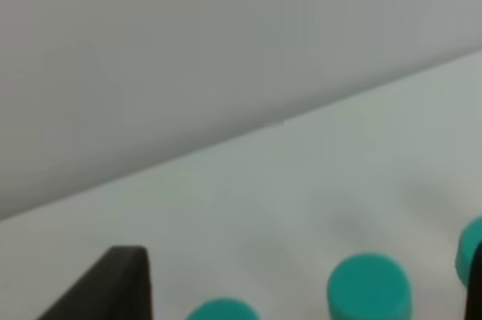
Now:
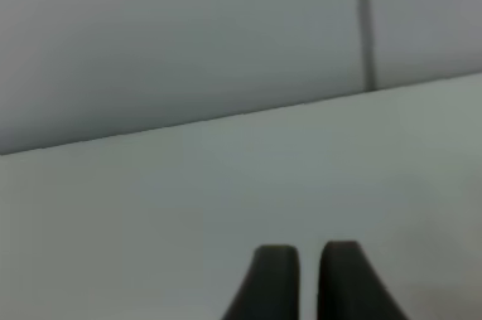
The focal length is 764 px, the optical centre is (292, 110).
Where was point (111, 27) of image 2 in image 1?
out of view
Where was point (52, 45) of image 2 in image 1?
out of view
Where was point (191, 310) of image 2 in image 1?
out of view
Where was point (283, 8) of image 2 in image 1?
out of view
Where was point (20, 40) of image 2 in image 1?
out of view
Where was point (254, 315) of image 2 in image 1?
on the gripper
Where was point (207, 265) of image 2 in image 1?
out of view
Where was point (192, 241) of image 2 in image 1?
out of view
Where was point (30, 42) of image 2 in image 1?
out of view
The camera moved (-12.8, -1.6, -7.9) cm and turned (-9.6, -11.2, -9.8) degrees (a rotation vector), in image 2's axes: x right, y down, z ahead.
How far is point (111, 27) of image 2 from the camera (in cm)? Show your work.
In image 1: out of view, so can't triangulate
Estimated depth ≈ 43.5 cm
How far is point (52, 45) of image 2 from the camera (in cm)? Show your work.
In image 1: out of view, so can't triangulate
Estimated depth ≈ 44.1 cm
